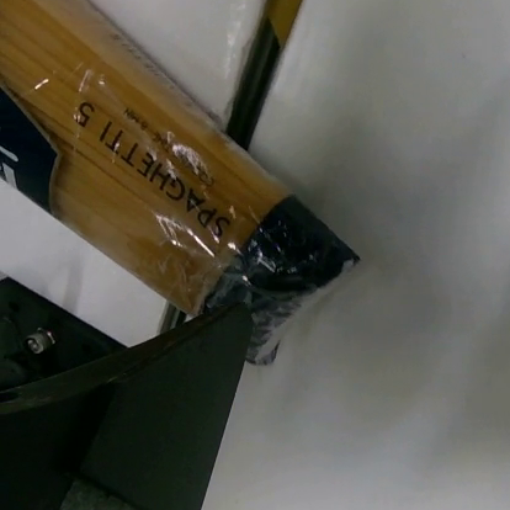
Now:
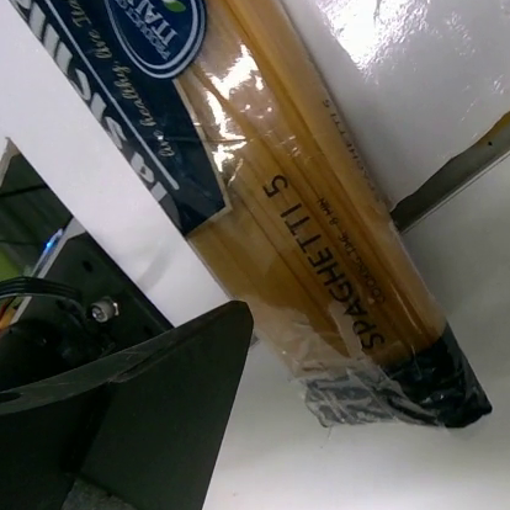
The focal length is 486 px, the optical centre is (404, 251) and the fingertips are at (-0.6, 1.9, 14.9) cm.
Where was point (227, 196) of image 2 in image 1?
[53, 144]
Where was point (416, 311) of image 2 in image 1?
[249, 184]
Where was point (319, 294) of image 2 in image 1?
[161, 202]
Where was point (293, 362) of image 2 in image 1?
[181, 293]
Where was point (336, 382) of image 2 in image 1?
[218, 290]
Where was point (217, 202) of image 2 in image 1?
[51, 155]
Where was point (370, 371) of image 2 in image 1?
[234, 261]
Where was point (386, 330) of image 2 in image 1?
[226, 210]
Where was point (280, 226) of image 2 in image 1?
[103, 150]
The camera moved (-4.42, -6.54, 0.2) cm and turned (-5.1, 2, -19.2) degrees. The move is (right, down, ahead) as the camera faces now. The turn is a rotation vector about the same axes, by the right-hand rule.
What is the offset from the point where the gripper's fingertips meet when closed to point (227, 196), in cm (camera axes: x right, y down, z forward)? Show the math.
Match in image 1: (53, 144)
Lens distortion: small
With the camera's turn undone = (53, 144) rotated by (5.1, -2, 19.2) degrees = (80, -26)
Shift in y = -26 - 196 = -222 px
Pixels from centre = -26 - 251 = -277 px
Depth = (focal length × move down - pixels from centre × move ahead) / shift = (486 × (-6.54) - (-277) × 0.2) / (-222) = (-3178.44 - (-55.4)) / (-222) = -3123.04 / (-222) = 14.1 cm
Right of the camera = (x - centre x) × depth / focal length = (227 - 404) × 14.1 / 486 = -5.1 cm
Down from the camera = (y - centre y) × depth / focal length = (196 - 251) × 14.1 / 486 = -1.6 cm
From the fingertips = (right, down, depth) - fingertips = (-5.1, -1.6, 14.1) - (-0.6, 1.9, 14.9) = (-4.5, -3.5, -0.8) cm
Between the fingers? no
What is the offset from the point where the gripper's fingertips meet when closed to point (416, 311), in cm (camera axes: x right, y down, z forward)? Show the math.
Match in image 1: (249, 184)
Lens distortion: small
With the camera's turn undone = (249, 184) rotated by (5.1, -2, 19.2) degrees = (266, 87)
Shift in y = 87 - 311 = -224 px
Pixels from centre = 87 - 251 = -164 px
Depth = (focal length × move down - pixels from centre × move ahead) / shift = (486 × (-6.54) - (-164) × 0.2) / (-224) = (-3178.44 - (-32.8)) / (-224) = -3145.64 / (-224) = 14.0 cm
Right of the camera = (x - centre x) × depth / focal length = (416 - 404) × 14.0 / 486 = 0.3 cm
Down from the camera = (y - centre y) × depth / focal length = (311 - 251) × 14.0 / 486 = 1.7 cm
From the fingertips = (right, down, depth) - fingertips = (0.3, 1.7, 14.0) - (-0.6, 1.9, 14.9) = (0.9, -0.2, -0.9) cm
Between the fingers? yes
